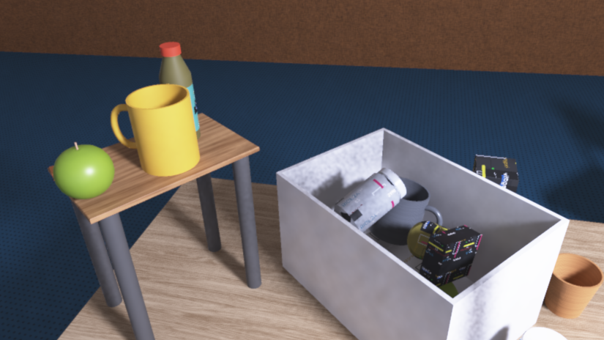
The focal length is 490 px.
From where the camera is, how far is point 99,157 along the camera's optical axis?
645 millimetres

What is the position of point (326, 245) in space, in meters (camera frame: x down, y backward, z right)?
(0.123, -0.792, 0.040)

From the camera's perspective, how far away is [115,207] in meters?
0.650

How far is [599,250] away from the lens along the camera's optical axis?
979mm

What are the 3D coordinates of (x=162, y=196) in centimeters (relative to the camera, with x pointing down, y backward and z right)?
(14.7, -268.9, -77.1)

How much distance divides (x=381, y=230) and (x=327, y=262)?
129mm

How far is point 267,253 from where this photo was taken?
39.32 inches

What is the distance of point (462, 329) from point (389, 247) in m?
0.268

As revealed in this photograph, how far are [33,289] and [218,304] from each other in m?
1.624

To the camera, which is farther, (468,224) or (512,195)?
(468,224)

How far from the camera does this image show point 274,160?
2981mm

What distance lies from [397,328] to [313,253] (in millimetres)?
196

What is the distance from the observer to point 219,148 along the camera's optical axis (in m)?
0.775

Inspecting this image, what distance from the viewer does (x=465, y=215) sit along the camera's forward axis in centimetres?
87.1

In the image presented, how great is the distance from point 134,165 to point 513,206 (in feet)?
1.951

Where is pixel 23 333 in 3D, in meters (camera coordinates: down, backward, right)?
(0.643, -1.927, -1.098)

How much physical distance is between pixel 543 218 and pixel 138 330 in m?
0.647

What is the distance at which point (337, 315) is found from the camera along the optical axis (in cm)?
84.8

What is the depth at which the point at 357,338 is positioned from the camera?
32.14 inches

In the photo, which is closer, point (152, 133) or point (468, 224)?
point (152, 133)

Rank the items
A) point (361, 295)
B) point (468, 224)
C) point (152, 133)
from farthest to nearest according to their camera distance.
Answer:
point (468, 224), point (361, 295), point (152, 133)

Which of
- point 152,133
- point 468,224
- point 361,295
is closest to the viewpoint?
point 152,133
